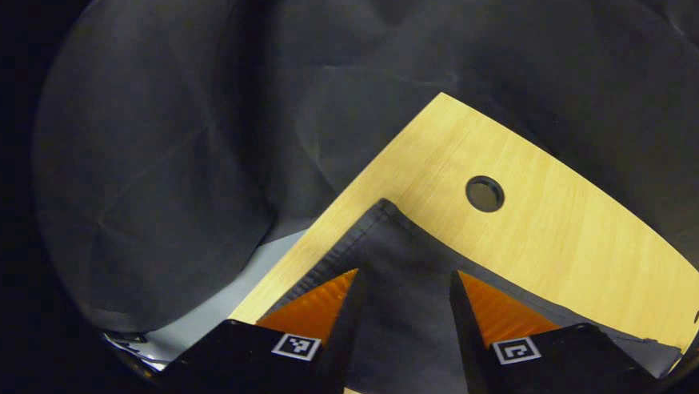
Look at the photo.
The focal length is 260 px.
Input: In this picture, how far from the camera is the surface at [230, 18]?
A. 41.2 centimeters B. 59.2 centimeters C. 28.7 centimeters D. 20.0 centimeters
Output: C. 28.7 centimeters
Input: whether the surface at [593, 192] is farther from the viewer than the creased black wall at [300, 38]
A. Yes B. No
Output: B. No
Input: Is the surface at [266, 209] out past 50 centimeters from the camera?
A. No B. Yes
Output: B. Yes
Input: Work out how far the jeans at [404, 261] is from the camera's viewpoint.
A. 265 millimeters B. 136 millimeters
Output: A. 265 millimeters
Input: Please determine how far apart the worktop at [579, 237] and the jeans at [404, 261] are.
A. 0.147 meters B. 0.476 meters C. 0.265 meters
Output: C. 0.265 meters
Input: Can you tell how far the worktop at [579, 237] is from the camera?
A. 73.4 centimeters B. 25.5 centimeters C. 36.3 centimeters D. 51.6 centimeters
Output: B. 25.5 centimeters
